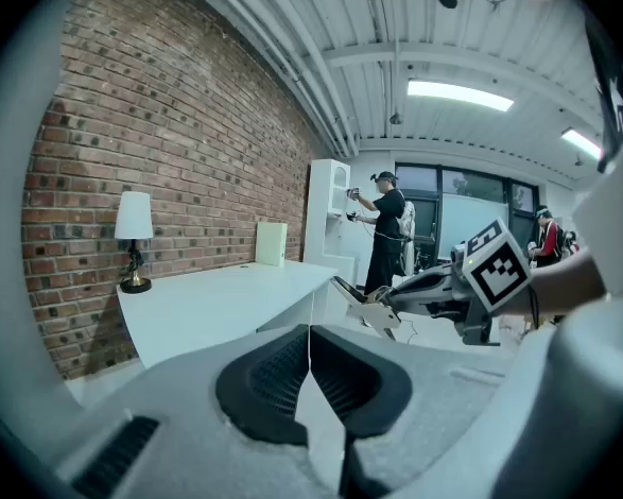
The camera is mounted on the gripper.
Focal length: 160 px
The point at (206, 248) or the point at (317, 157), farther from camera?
The point at (317, 157) is the farther one.
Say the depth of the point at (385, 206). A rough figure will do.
Approximately 1.4m.
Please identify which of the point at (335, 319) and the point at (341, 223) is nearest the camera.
the point at (335, 319)
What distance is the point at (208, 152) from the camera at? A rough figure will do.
0.8m.
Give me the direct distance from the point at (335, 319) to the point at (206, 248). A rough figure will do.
~1.5m
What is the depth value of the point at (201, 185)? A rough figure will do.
0.8m.
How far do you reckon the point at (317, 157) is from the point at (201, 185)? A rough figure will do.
About 1.9m.
